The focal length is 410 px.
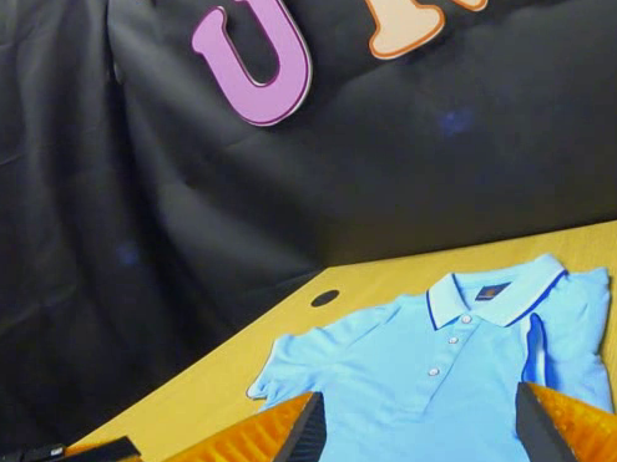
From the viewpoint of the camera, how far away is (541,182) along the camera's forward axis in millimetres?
449

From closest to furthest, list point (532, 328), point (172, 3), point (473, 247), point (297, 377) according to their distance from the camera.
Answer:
point (532, 328)
point (297, 377)
point (473, 247)
point (172, 3)

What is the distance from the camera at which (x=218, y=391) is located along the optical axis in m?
0.488

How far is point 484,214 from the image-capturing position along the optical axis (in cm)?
52.9

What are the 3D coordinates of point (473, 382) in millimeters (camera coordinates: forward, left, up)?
(281, -125, -142)

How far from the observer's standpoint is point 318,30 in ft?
1.768

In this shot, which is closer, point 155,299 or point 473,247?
point 473,247

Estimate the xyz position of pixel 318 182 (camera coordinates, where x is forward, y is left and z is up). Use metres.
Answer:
(0.685, -0.016, 0.094)

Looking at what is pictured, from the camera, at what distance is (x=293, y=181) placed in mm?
719

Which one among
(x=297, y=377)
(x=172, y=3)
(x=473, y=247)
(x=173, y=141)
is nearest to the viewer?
(x=297, y=377)

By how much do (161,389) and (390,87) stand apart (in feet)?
2.049

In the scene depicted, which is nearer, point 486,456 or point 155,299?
point 486,456

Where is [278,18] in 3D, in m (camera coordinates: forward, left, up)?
(0.561, 0.071, 0.382)

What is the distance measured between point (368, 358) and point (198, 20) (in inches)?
29.67

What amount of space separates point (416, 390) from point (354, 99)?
0.452 m

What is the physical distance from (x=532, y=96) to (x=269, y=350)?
1.715 ft

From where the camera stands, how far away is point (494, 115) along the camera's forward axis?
444 mm

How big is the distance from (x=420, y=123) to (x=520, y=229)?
222 mm

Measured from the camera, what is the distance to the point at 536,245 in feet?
1.509

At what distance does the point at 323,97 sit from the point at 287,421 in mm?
560

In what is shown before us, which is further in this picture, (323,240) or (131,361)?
(131,361)

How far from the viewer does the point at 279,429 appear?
0.119 m

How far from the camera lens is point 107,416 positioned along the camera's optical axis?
924mm
